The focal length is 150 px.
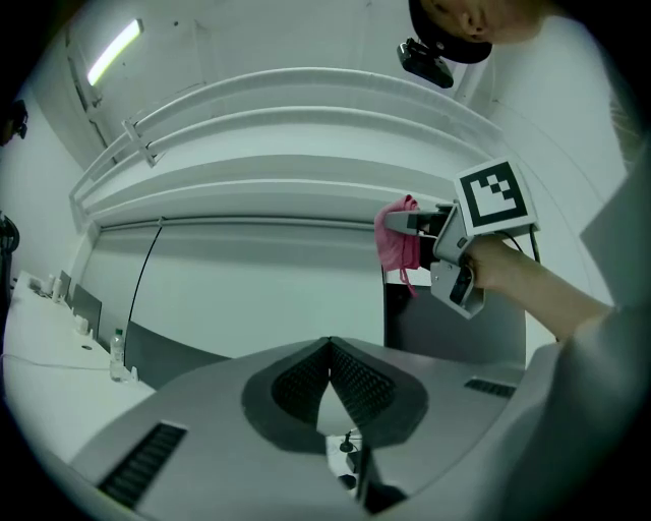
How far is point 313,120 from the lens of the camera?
597mm

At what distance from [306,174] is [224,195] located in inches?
20.60

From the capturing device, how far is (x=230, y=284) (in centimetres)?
78.2

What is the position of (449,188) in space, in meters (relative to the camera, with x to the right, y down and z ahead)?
(0.866, -0.510, 0.857)

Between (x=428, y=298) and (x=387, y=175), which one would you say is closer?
(x=428, y=298)

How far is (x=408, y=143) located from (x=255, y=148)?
2.919ft

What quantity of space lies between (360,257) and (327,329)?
0.44 metres

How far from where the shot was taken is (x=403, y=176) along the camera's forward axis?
84.6 centimetres

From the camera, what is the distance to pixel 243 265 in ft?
2.72

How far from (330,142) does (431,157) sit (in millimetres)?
633

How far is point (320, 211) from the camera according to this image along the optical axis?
2.975 ft

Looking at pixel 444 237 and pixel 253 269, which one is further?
pixel 253 269

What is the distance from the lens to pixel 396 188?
35.66 inches

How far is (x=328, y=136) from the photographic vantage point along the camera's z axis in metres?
0.71

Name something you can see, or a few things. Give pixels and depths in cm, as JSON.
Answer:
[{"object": "cloth", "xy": [398, 237], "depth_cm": 23.1}, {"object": "monitor", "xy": [449, 324], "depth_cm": 22.6}]

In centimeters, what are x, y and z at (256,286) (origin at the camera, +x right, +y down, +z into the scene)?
(-37.8, 14.0, 78.8)

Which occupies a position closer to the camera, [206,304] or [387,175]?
[206,304]

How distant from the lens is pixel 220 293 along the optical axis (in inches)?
29.85
